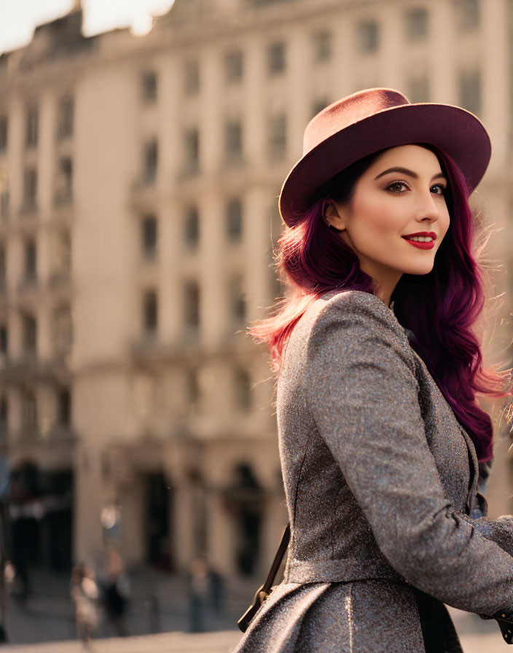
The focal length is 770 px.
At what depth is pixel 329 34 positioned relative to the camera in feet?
84.6

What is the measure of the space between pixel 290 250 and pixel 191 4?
2878 centimetres

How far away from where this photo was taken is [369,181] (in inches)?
65.2

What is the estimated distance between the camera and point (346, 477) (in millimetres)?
1324

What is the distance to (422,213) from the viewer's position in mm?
1656

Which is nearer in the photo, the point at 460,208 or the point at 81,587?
the point at 460,208

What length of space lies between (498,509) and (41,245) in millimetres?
20418

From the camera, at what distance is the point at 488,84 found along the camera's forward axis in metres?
23.1

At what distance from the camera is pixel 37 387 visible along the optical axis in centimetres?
3117

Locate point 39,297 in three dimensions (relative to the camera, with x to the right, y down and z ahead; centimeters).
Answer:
(-880, -117, 3114)

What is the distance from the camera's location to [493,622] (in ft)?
50.7

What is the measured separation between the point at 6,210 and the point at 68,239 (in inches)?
154

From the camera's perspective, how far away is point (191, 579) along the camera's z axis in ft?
80.6

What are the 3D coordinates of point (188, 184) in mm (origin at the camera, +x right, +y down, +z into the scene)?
(-2448, -5093, 27562)

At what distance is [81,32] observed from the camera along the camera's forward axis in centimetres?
3216

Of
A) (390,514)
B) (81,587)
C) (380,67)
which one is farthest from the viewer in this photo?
(380,67)

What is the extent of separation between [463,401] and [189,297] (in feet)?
85.9

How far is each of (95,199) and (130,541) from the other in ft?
42.6

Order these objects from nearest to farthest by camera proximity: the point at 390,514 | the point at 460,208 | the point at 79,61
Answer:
1. the point at 390,514
2. the point at 460,208
3. the point at 79,61

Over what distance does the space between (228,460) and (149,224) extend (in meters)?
9.53

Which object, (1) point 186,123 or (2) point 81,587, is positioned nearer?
(2) point 81,587

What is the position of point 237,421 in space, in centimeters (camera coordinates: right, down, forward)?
(-65, 320, 2580)

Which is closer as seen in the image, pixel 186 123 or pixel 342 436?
pixel 342 436
